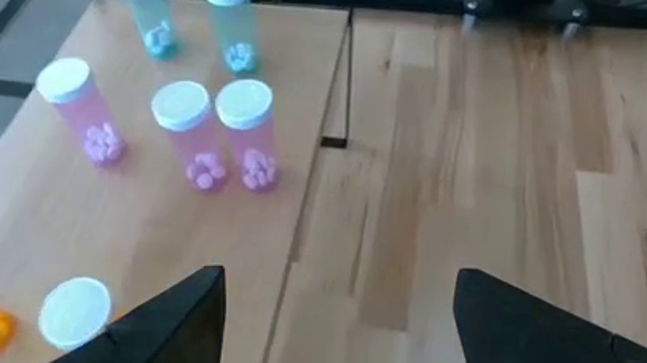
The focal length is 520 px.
The scene depth at the spot at pixel (145, 233) is 27 cm.
The spot at pixel (488, 167) appears at a camera distance of 47 cm.
The depth gap between the spot at pixel (407, 287) and the farther spot at pixel (580, 59) is 14 cm.
From the spot at pixel (145, 233) to the spot at pixel (13, 148) it is 11 cm.
From where the picture was taken, the spot at pixel (13, 148) is about 31 cm away.
